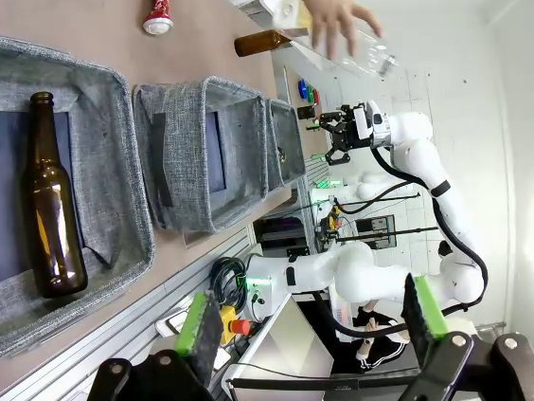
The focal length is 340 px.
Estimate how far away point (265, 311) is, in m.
1.049
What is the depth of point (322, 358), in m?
1.256
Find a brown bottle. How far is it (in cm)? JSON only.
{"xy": [57, 262], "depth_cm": 25.2}
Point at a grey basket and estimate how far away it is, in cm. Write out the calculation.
Location: (170, 111)
Edges: (196, 82), (214, 232)
Size in the image = √((214 - 196)² + (232 - 82)²) = 151 px
Actual size ≈ 20.2 cm
Depth = focal length × actual size / size in the image = 340 × 20.2 / 151 = 45.5 cm
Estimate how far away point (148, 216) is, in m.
0.353
